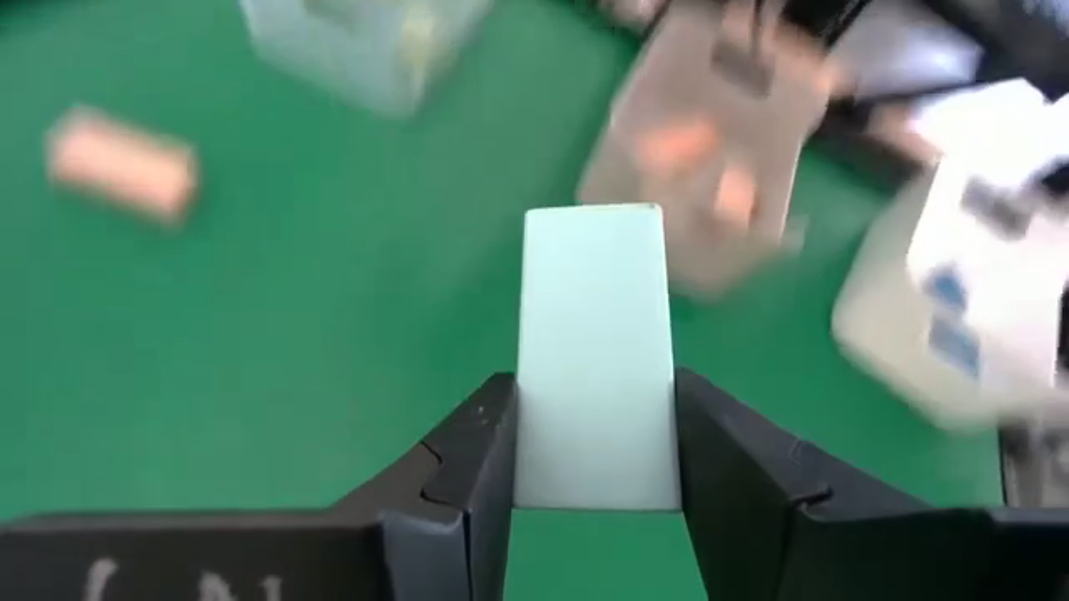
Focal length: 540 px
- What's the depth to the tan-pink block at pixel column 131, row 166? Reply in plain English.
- It's about 281 millimeters away.
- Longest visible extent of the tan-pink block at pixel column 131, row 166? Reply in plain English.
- That's around 85 millimeters.
